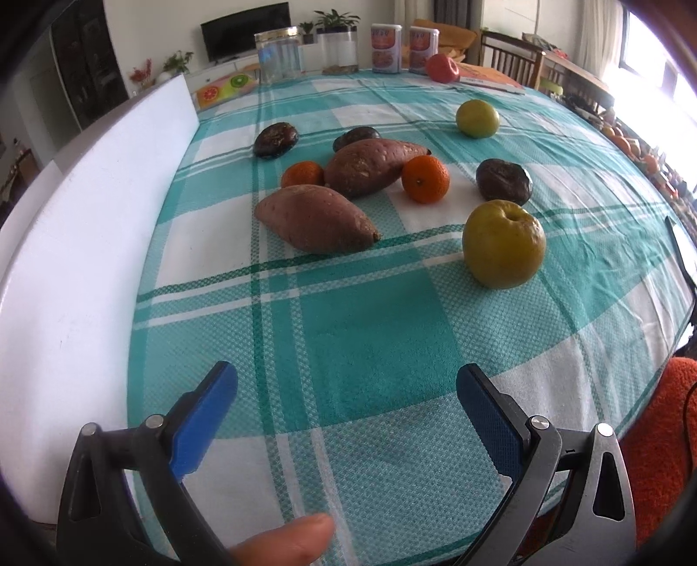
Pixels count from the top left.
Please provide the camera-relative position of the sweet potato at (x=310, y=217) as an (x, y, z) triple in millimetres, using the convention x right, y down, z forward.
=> (-18, -38, 138)
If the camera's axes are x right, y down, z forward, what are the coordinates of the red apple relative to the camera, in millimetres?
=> (183, -421, 359)
